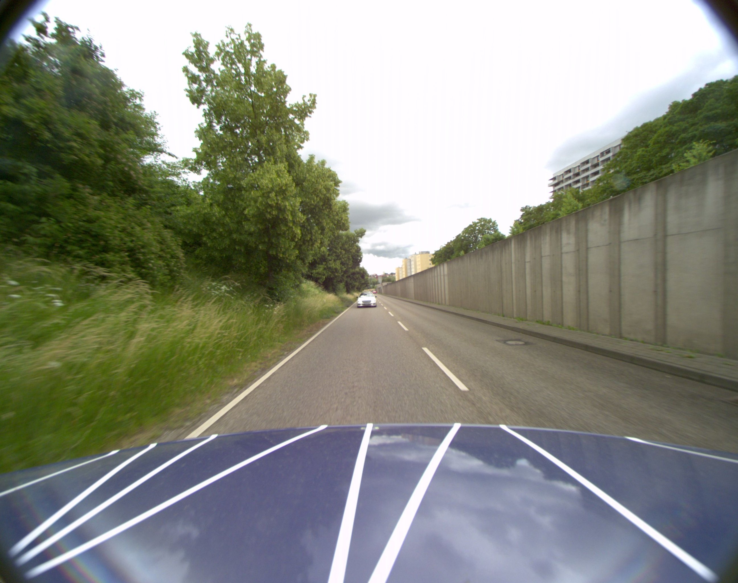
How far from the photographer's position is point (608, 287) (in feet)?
20.7

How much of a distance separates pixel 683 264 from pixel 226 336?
9.38 metres

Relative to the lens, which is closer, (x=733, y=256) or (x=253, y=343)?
(x=733, y=256)

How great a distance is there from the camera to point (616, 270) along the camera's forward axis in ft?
19.9

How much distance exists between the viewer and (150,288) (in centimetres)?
643

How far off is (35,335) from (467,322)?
12.7 meters

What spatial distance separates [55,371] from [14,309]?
61.0 inches

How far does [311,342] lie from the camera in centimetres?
887

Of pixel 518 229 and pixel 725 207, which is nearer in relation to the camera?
pixel 725 207

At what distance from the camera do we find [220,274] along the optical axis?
479 inches

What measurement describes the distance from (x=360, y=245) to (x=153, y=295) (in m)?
26.8

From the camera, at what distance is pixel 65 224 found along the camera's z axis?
5.34 meters

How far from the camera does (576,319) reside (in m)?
7.35

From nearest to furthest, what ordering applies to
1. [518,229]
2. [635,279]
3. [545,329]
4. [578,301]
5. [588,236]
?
[635,279] → [588,236] → [578,301] → [545,329] → [518,229]

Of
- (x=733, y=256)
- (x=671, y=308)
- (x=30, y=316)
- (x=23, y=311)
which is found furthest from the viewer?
(x=671, y=308)

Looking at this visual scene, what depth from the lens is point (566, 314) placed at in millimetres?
7682

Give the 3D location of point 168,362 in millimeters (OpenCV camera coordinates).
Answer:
(-3296, 1116, 4227)

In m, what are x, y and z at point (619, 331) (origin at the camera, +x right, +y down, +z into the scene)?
(5.85, 0.88, 6.08)

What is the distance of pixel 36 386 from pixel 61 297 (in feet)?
9.88

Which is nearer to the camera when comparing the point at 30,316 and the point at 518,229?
the point at 30,316

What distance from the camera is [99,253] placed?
582 cm

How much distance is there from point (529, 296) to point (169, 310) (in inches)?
431

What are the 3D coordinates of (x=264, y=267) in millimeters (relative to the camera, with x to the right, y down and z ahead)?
(-5551, -1395, 13566)
